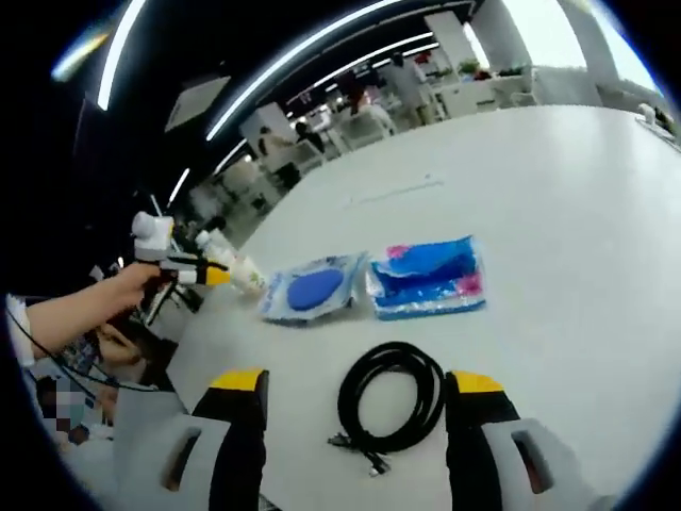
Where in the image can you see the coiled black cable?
[389, 406]

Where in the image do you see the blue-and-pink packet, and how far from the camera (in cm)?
[428,279], 24.4 cm

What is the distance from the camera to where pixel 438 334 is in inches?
8.10

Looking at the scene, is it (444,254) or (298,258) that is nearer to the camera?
(444,254)

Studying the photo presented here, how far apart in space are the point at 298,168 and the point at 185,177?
9.556 ft

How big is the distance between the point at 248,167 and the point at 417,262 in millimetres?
4969

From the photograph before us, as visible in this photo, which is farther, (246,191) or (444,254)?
(246,191)

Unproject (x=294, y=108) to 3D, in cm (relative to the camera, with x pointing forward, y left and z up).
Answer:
(290.0, 93.6, 256.4)

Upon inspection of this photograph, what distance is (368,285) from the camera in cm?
26.5

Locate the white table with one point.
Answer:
(575, 224)

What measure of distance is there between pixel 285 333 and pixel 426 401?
0.23 metres

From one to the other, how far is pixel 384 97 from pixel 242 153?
321.4 cm

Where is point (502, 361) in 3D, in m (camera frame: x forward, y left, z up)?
(0.151, -0.131, -0.083)

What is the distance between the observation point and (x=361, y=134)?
7.299 ft

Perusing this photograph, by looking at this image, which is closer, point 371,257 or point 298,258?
point 371,257

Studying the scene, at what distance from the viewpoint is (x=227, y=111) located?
3.06 m

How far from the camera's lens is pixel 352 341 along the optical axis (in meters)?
0.25

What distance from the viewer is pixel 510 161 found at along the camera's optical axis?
341mm

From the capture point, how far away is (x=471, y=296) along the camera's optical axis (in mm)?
208

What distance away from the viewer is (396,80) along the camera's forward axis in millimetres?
1863
